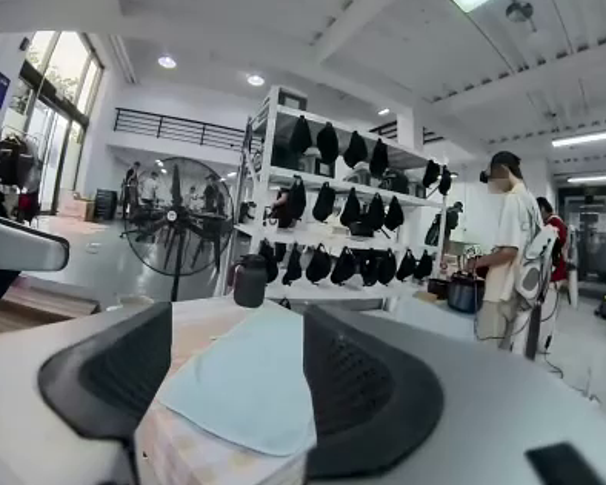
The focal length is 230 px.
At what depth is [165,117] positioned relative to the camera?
5235mm

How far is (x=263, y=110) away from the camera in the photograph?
151.4 cm

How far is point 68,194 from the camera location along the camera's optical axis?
10.963ft

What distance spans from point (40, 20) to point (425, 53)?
3947mm

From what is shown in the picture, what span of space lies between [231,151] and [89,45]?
4.926 m

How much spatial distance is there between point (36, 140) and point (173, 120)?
3.957m

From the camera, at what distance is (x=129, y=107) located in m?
4.623

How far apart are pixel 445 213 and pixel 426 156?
63.2 cm

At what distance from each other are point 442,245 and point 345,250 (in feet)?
4.352

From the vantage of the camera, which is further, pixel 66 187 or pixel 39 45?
pixel 66 187

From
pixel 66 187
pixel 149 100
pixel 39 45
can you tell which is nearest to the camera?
pixel 39 45

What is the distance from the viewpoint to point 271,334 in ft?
2.689

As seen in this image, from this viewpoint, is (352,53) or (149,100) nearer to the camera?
(352,53)

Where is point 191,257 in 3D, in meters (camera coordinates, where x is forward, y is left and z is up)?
(1.443, 0.730, -0.127)

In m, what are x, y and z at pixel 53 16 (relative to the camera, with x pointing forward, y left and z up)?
(0.608, 2.120, 1.982)

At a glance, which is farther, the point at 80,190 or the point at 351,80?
the point at 80,190

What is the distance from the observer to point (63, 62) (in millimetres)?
2041

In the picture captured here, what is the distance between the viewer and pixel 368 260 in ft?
6.205

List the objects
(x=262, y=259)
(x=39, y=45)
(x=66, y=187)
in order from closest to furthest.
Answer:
(x=262, y=259)
(x=39, y=45)
(x=66, y=187)

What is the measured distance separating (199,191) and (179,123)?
583.3 cm

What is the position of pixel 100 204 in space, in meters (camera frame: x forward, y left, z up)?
(4.203, 4.876, 0.736)

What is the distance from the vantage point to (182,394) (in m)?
0.428

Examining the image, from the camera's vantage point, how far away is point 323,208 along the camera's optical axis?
1577 millimetres
